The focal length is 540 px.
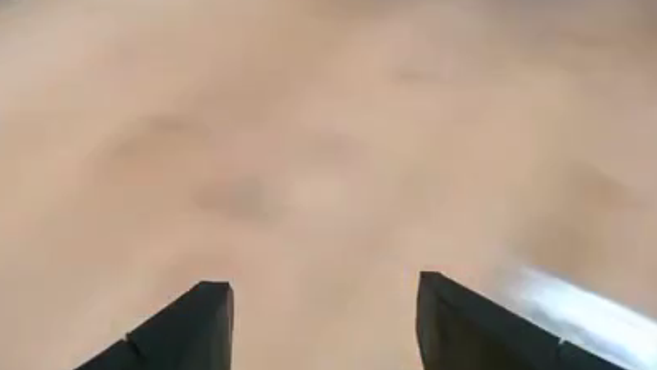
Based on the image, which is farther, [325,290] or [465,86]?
[465,86]

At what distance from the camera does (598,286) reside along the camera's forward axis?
313 mm

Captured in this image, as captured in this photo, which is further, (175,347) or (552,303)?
(552,303)

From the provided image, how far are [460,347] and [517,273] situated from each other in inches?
9.03

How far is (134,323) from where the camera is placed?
0.22 meters

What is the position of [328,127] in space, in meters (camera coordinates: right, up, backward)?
(-0.001, 0.033, -0.309)

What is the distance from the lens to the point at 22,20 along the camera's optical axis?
0.28 meters

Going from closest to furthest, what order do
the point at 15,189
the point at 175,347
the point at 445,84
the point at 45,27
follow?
1. the point at 175,347
2. the point at 15,189
3. the point at 45,27
4. the point at 445,84

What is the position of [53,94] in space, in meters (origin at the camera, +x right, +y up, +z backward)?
(-0.143, 0.047, -0.264)

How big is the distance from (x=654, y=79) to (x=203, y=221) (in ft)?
1.20

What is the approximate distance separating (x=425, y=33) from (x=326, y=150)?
0.13 meters

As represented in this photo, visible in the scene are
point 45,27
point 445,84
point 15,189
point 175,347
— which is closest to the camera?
point 175,347

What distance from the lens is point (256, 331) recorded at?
0.779 ft

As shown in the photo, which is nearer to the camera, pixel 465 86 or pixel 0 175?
pixel 0 175

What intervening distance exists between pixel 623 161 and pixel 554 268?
11.3 cm

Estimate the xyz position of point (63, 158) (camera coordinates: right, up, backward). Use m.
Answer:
(-0.130, 0.013, -0.248)

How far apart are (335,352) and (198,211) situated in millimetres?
94

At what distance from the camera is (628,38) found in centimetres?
45.0

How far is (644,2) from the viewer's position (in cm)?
48.7

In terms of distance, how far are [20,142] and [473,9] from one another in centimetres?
32.3

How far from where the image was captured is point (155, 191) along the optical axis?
0.838 feet

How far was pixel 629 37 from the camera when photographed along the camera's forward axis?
45.3cm

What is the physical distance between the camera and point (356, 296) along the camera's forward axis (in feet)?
0.86
